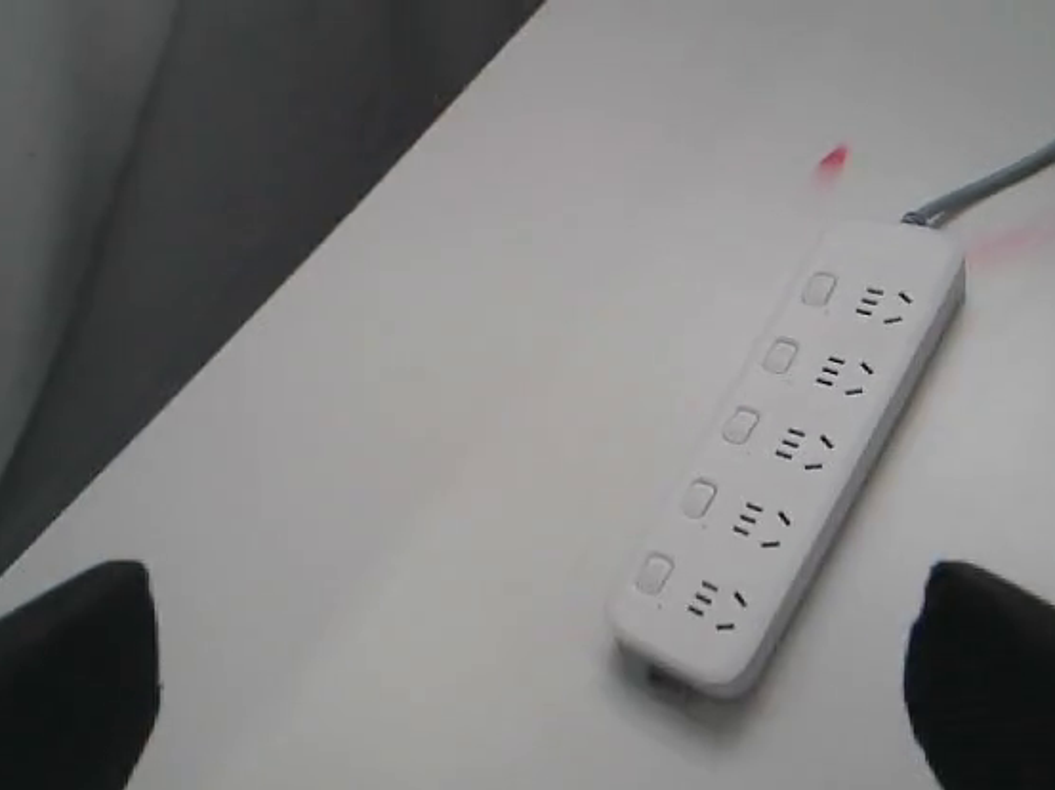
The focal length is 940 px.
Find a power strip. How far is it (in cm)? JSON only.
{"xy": [716, 581], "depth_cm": 40.9}
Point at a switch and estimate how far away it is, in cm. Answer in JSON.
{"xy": [699, 495], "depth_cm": 43.5}
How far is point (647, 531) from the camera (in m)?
0.43
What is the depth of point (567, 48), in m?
0.70
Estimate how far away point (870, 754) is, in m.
0.38
